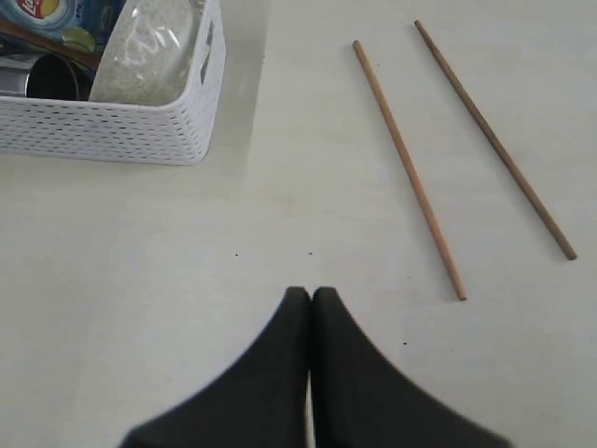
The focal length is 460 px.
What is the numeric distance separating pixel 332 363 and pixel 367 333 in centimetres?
25.1

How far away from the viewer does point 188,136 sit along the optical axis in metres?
0.34

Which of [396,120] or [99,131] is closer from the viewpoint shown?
[99,131]

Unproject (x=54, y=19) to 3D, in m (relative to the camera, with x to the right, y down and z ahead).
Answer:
(-0.180, -0.138, 0.343)

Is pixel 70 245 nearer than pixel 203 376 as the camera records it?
No

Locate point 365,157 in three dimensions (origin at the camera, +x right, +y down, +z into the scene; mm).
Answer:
(55, -40, 374)

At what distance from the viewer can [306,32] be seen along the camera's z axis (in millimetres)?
427

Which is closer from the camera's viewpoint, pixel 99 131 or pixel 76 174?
pixel 99 131

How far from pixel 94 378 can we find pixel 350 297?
18.3 centimetres

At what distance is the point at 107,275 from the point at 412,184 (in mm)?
242

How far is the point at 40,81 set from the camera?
35.0 centimetres

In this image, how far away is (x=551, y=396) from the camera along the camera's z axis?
0.984 ft

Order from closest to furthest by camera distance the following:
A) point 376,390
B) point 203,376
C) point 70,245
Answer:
point 376,390 → point 203,376 → point 70,245

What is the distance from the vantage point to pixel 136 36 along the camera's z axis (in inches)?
11.47

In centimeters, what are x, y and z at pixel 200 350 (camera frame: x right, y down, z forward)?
(-6.7, 10.0, 31.9)

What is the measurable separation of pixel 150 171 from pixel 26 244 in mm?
107

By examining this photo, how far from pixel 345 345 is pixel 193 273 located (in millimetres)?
270

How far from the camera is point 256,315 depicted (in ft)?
1.07

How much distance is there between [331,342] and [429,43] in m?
0.38

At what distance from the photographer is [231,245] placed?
34.8cm

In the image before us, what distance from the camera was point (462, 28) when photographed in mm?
421

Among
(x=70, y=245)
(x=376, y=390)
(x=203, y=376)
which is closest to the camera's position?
(x=376, y=390)

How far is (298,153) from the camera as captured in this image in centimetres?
37.7
